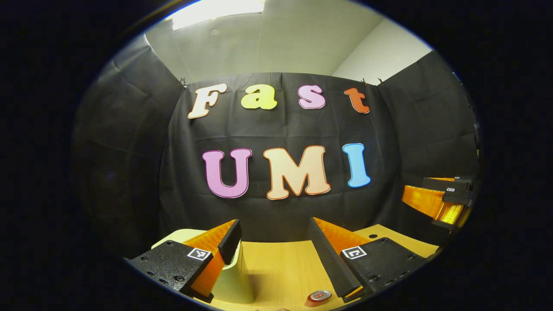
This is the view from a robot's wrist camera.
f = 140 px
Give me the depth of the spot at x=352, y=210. Roughly 65.9 centimeters.
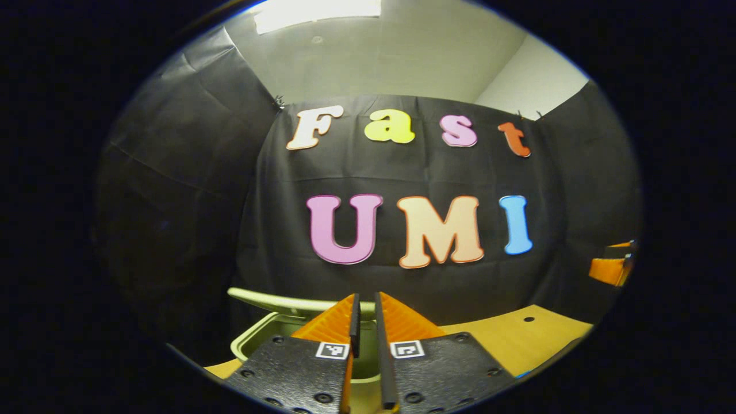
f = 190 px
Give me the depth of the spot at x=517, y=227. Roughly 59.1 centimeters.
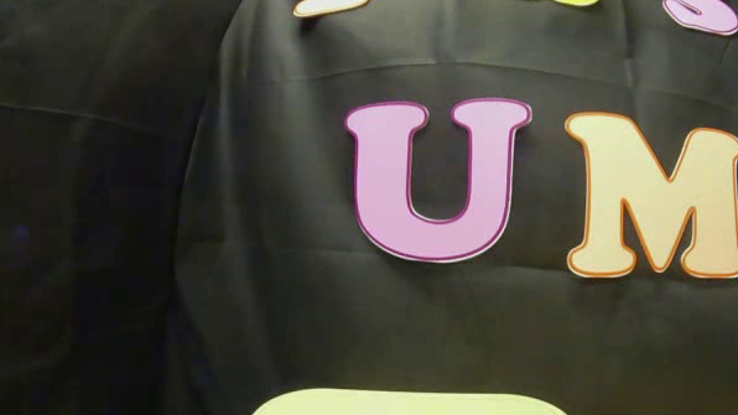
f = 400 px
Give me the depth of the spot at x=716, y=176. Roughly 46.8 centimeters.
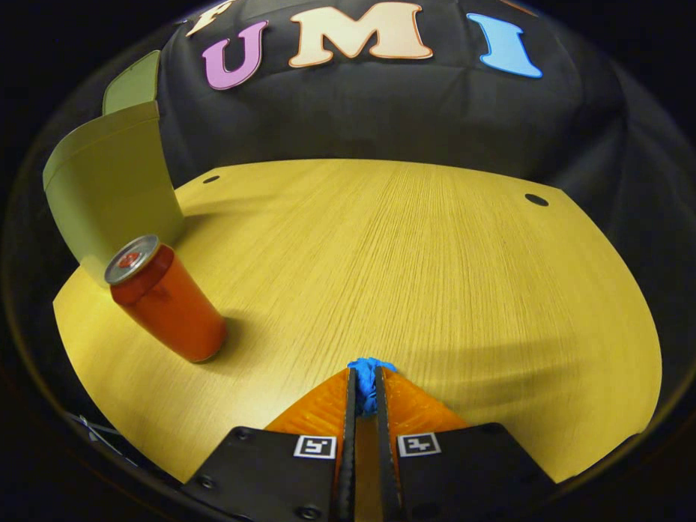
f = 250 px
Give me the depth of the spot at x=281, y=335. Roughly 20.1 centimeters.
